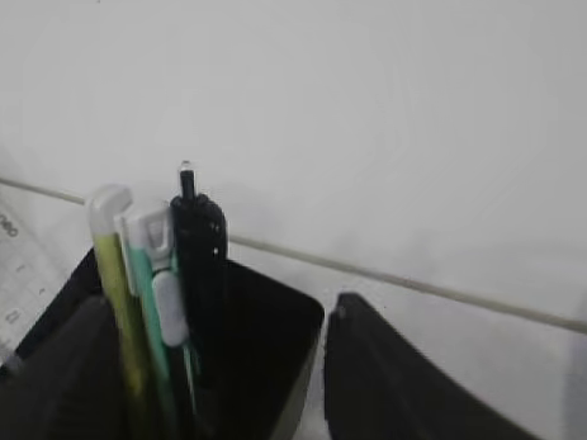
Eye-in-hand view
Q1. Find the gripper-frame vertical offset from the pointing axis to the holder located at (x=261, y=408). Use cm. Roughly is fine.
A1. down by 6 cm

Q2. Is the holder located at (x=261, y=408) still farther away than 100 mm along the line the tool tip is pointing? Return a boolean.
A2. false

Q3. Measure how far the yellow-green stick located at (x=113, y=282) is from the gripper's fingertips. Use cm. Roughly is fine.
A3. about 8 cm

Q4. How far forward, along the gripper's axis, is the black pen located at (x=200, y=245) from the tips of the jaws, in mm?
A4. about 58 mm

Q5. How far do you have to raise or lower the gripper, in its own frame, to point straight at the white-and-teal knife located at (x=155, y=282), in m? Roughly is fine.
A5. down by 0.03 m

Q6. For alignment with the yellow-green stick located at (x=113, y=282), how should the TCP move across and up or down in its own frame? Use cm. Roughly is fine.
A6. left by 3 cm / down by 3 cm

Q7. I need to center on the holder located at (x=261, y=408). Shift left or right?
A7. right

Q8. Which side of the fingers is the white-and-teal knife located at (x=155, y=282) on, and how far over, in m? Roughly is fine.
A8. left by 0.02 m

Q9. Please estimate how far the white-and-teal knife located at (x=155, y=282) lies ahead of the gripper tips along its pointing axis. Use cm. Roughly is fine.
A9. about 6 cm

